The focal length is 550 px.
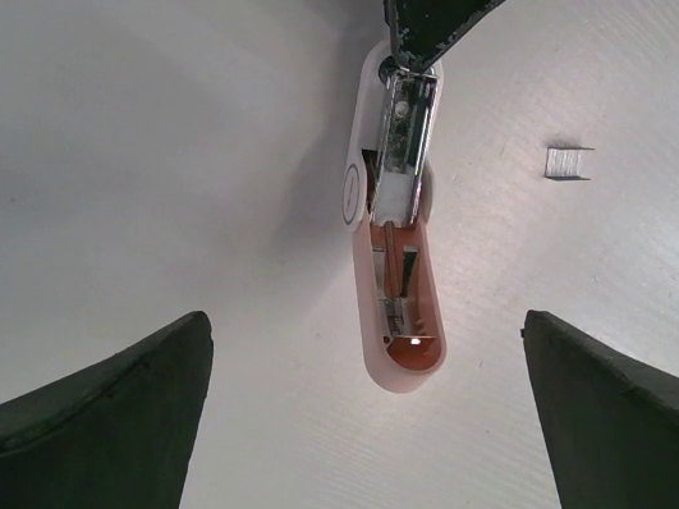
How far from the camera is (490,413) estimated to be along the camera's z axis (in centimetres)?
24.4

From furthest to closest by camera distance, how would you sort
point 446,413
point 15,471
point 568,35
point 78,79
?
point 446,413
point 568,35
point 78,79
point 15,471

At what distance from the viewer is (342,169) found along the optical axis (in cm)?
20.1

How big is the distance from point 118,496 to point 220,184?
11.7 centimetres

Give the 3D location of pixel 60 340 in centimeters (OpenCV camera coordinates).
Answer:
(-9.6, 3.0, 19.6)

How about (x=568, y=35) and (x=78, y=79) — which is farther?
(x=568, y=35)

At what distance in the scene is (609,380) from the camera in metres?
0.093

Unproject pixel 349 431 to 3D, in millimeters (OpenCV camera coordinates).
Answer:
(5, 74, 230)

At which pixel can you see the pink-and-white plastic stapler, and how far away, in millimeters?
(398, 294), 166 millimeters

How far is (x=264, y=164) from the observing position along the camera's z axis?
0.642 feet

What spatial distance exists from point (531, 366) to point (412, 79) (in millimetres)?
96

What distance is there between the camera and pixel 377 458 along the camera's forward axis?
0.237 m

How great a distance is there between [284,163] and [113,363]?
0.107 metres

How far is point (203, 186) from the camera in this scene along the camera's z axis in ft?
0.633

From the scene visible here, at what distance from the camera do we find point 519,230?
0.224 meters

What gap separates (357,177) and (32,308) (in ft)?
0.388

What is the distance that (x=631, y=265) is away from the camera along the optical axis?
0.241m

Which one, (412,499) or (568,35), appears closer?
(568,35)
